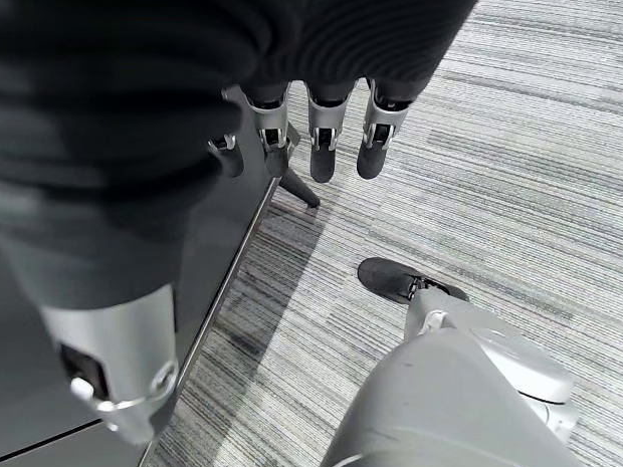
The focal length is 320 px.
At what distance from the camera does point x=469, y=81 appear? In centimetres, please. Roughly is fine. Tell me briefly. The z-distance from the camera to point x=469, y=81 is 61 cm.
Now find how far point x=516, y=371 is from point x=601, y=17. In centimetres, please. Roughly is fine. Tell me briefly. Measured point to point, point x=601, y=17 and point x=516, y=371 are 66 cm apart.
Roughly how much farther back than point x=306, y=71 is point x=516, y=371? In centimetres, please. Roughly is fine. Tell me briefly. The camera's distance to point x=516, y=371 is greater than its distance to point x=306, y=71 by 14 cm.
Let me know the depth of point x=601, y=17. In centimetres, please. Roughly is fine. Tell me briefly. From where the picture was taken, point x=601, y=17 is about 56 cm away.
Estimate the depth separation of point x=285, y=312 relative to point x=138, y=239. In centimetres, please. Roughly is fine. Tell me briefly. Point x=285, y=312 is more remote from the camera than point x=138, y=239 by 57 cm.
